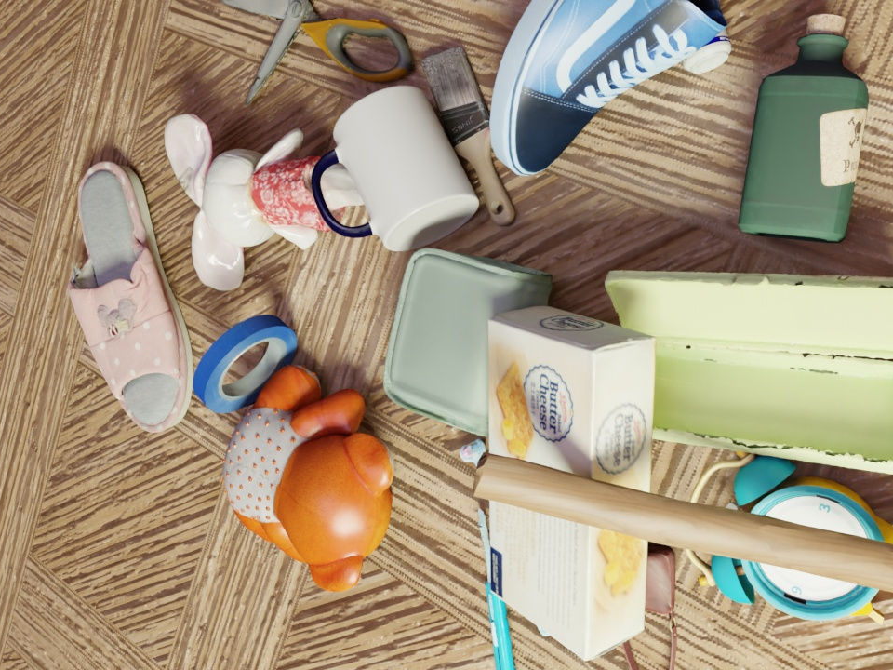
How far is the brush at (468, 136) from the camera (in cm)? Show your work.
Edge pixels: (442, 51), (504, 225)
Physical span across the view ≈ 14.3 cm
Span in the image = √((504 − 442)² + (225 − 51)²) = 185 px
Focal length ≈ 850 px
Depth = focal length × physical span / span in the image = 850 × 14.3 / 185 = 65.7 cm
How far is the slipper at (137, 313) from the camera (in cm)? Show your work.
Edge pixels: (88, 169), (168, 429)
Physical span across the view ≈ 26.3 cm
Span in the image = √((168 − 88)² + (429 − 169)²) = 272 px
Depth = focal length × physical span / span in the image = 850 × 26.3 / 272 = 82.2 cm
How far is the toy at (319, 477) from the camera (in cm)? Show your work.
Edge pixels: (235, 427), (386, 532)
Physical span across the view ≈ 15.1 cm
Span in the image = √((386 − 235)² + (532 − 427)²) = 184 px
Depth = focal length × physical span / span in the image = 850 × 15.1 / 184 = 69.8 cm
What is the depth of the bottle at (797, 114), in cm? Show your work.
Edge pixels: (825, 14), (791, 237)
Physical span across the view ≈ 13.6 cm
Span in the image = √((825 − 791)² + (237 − 14)²) = 226 px
Depth = focal length × physical span / span in the image = 850 × 13.6 / 226 = 51.2 cm
